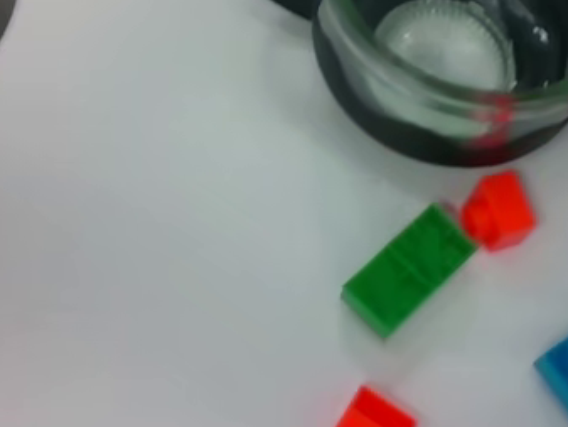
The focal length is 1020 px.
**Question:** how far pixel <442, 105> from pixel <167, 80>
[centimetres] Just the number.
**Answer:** 8.2

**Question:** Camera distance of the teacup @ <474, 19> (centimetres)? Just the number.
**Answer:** 27.7

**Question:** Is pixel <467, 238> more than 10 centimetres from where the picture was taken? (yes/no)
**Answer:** Yes.

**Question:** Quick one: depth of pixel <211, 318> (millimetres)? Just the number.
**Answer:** 248

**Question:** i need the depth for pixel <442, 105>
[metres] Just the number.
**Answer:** 0.220

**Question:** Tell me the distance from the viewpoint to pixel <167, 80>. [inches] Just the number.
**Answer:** 10.6

